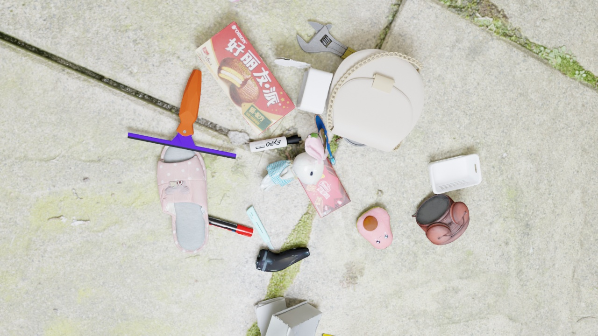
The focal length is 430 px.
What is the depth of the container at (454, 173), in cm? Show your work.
Opposite edges: (430, 179), (480, 167)
Physical size parallel to the image plane: about 13.2 cm
Size in the image = sqrt((480 - 430)^2 + (179 - 167)^2) = 51 px
Depth = focal length * physical size / size in the image = 430 * 13.2 / 51 = 111.3 cm
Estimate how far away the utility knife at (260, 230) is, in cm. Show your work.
Opposite edges: (248, 207), (271, 249)
Physical size parallel to the image plane: about 12.2 cm
Size in the image = sqrt((271 - 248)^2 + (249 - 207)^2) = 48 px
Depth = focal length * physical size / size in the image = 430 * 12.2 / 48 = 109.3 cm
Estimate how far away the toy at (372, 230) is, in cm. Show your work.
Opposite edges: (377, 206), (377, 248)
Physical size parallel to the image plane: about 10.8 cm
Size in the image = 248 - 206 = 42 px
Depth = focal length * physical size / size in the image = 430 * 10.8 / 42 = 110.6 cm
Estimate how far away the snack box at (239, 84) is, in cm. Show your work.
Opposite edges: (214, 35), (277, 121)
Physical size parallel to the image plane: about 24.5 cm
Size in the image = sqrt((277 - 214)^2 + (121 - 35)^2) = 107 px
Depth = focal length * physical size / size in the image = 430 * 24.5 / 107 = 98.5 cm
